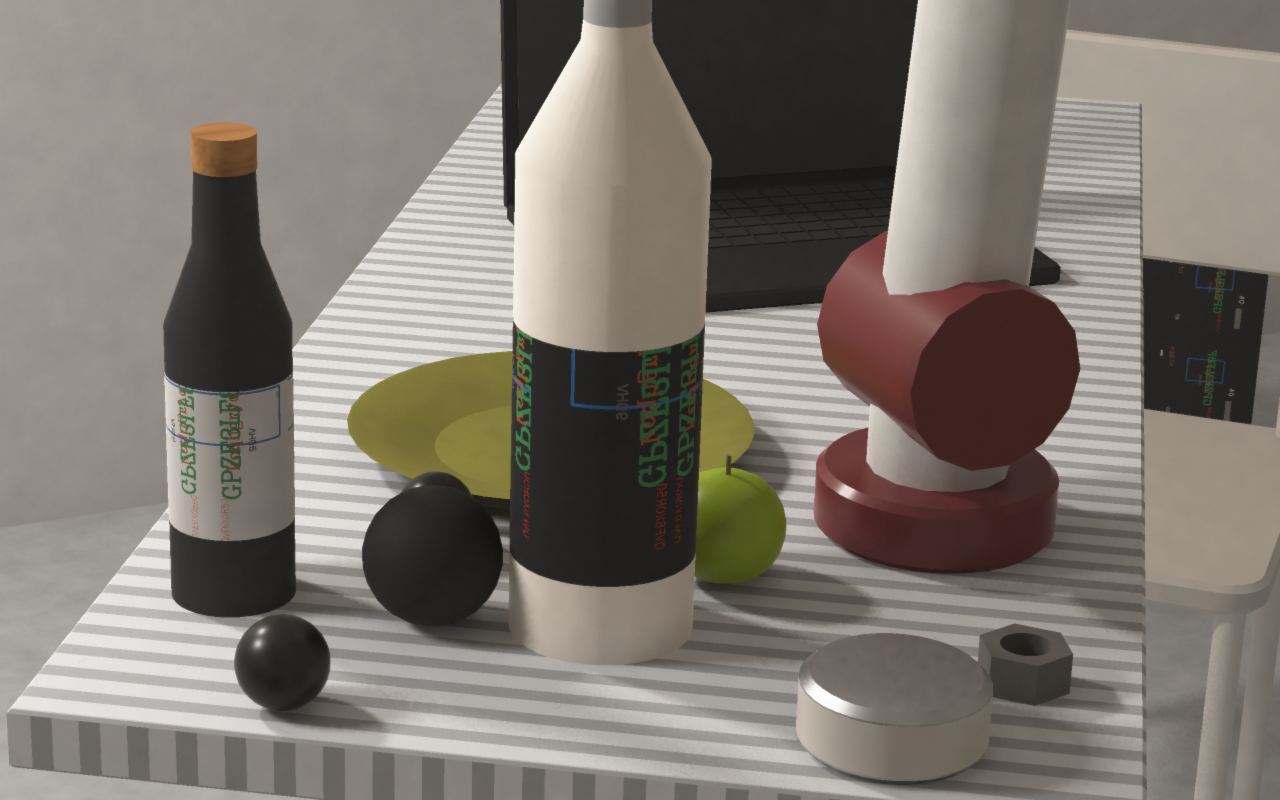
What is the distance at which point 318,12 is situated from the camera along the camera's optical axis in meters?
3.73

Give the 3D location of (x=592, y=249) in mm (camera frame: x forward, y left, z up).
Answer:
(1281, 21, 66)

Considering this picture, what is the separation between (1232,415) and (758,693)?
2.51 m

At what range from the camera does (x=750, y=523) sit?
4.633ft

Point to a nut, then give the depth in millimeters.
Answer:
(1026,663), 1323 millimeters

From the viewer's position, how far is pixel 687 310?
1309mm

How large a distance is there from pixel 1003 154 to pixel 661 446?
23.3cm

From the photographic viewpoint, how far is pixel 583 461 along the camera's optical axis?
1.32 meters

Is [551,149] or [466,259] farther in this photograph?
[466,259]

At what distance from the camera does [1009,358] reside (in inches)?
56.43

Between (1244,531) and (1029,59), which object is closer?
(1029,59)

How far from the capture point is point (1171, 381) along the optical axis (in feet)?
12.24

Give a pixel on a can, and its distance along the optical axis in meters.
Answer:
(894, 708), 1.246 meters

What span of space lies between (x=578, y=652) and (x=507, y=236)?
634mm

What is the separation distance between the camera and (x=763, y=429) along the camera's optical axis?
1.63 meters

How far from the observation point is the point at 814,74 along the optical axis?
201.5 cm

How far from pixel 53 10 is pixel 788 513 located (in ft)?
7.44

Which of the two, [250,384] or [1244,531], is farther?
[1244,531]

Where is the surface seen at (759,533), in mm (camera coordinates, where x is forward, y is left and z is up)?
(1414, -58, -65)
